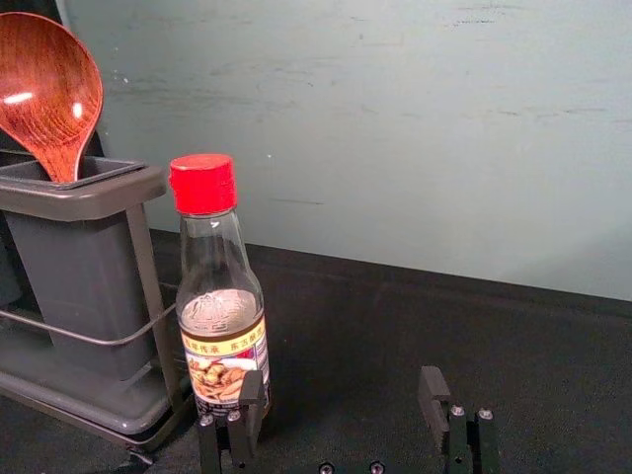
1. How broad is the red cap (centimeters)? Number only.
3
2. What depth would a depth sensor at the camera report for the spoon bowl (centimeters)? Number only.
22
